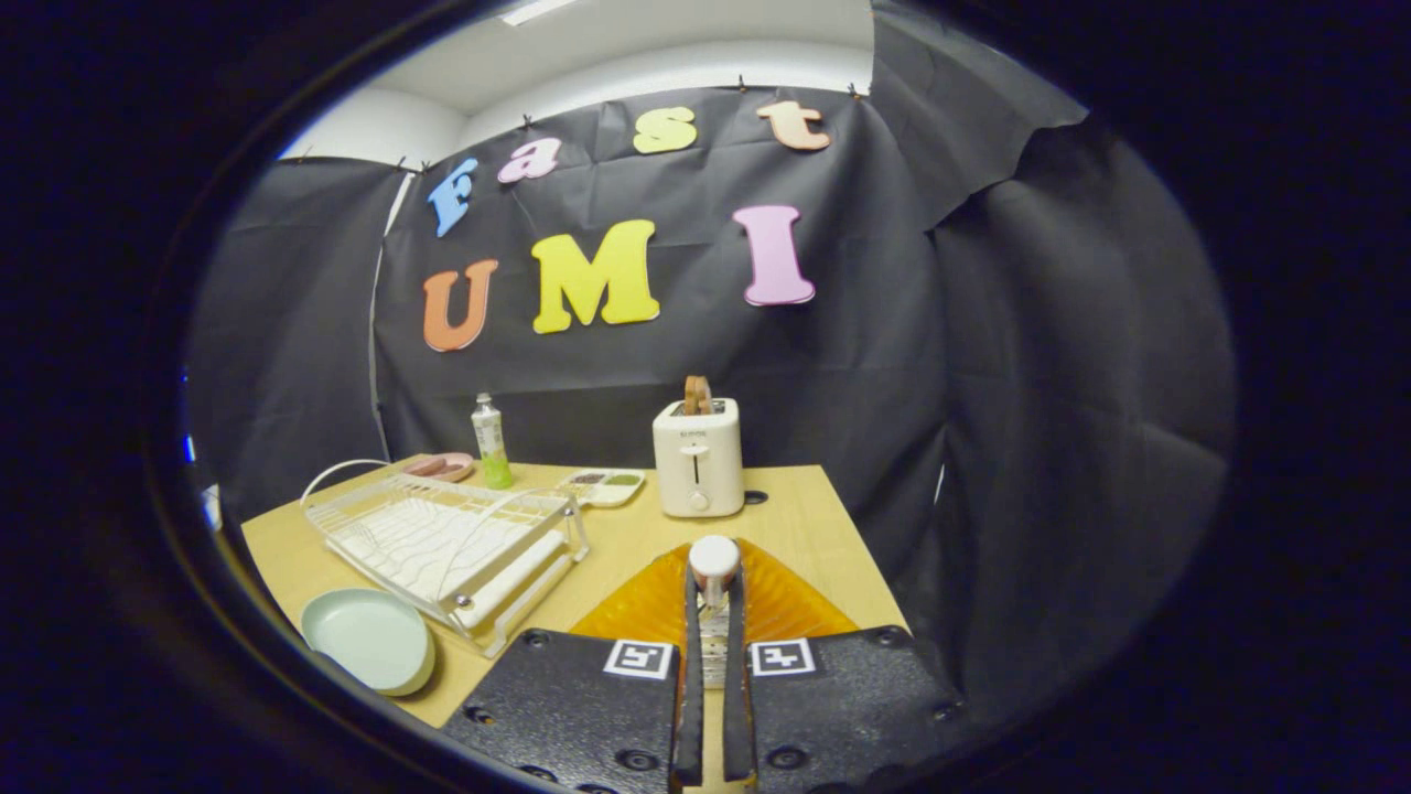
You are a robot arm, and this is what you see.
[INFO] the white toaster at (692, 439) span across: 111mm
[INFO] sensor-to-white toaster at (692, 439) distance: 450mm
